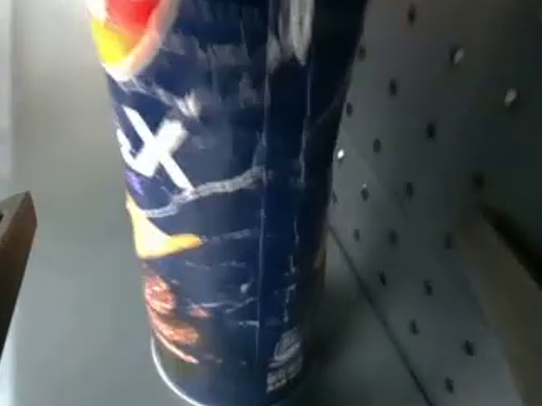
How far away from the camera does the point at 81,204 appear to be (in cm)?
28.8

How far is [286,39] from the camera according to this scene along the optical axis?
0.105 metres

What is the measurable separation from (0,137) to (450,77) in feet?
0.879

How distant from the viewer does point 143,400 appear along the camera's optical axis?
0.217 m

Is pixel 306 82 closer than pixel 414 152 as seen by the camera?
Yes

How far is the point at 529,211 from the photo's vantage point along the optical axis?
0.481 ft

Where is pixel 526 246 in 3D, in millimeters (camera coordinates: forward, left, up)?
(107, -47, -8)

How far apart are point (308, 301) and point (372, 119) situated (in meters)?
0.080

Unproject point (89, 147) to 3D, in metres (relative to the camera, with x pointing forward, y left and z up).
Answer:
(0.320, 0.109, 0.033)

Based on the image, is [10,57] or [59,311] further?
[10,57]

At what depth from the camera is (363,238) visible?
24.4cm

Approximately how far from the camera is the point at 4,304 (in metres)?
0.098

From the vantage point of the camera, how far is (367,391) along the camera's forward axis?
0.733 feet

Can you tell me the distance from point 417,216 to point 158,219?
10.0 centimetres

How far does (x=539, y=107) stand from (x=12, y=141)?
28.7 cm

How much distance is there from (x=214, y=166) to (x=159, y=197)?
0.019 meters

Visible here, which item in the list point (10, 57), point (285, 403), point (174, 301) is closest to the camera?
point (174, 301)

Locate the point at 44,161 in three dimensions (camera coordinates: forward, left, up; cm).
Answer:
(31.0, 13.3, 2.5)

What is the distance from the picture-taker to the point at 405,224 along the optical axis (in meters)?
0.207

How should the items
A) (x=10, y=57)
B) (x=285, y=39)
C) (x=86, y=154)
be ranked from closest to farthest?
(x=285, y=39) → (x=86, y=154) → (x=10, y=57)

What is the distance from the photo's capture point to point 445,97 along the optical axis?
0.171m

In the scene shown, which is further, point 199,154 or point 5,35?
point 5,35

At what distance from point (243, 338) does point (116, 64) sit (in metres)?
0.097
